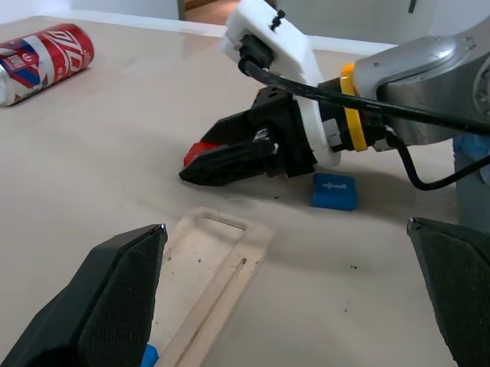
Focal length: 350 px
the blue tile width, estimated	3 centimetres.
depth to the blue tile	25 centimetres.
